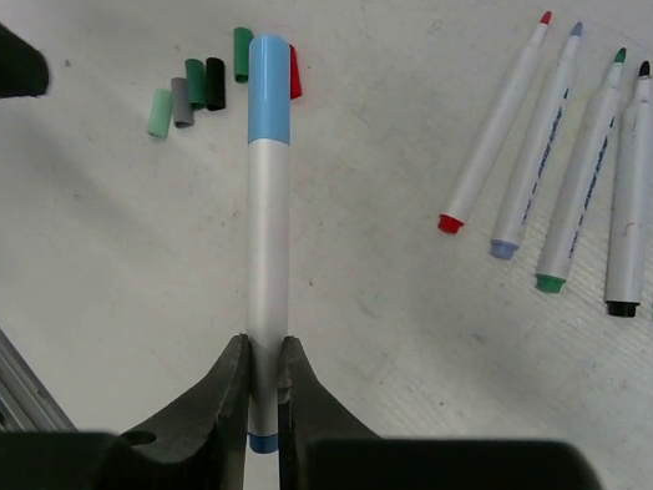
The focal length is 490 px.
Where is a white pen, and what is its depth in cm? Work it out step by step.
Location: (550, 107)
Edges: (499, 257), (578, 23)
Size in pixels = √((578 − 499)² + (257 − 23)²) = 247 px
True size ≈ 11.3 cm
Distance = focal length × true size / size in pixels = 490 × 11.3 / 247 = 22.4 cm
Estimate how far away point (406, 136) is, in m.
0.262
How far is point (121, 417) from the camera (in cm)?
34.5
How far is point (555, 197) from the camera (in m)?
0.228
